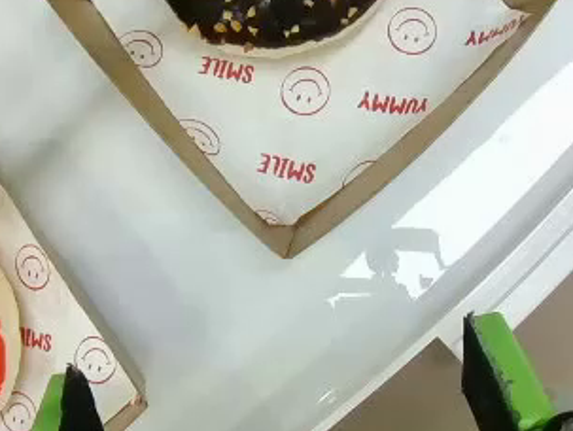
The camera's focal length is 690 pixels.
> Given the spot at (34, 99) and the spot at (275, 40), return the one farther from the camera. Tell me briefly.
The spot at (34, 99) is further.
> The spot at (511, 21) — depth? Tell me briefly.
0.227 metres.
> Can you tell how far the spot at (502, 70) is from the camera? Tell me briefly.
Approximately 0.226 metres.
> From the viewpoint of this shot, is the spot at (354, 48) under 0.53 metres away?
Yes
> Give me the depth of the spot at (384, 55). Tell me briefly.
Somewhere near 0.236 metres.
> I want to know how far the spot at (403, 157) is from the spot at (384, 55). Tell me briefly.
I'd say 0.038 metres.
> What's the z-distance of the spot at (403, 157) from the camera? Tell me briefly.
It's 0.227 metres away.
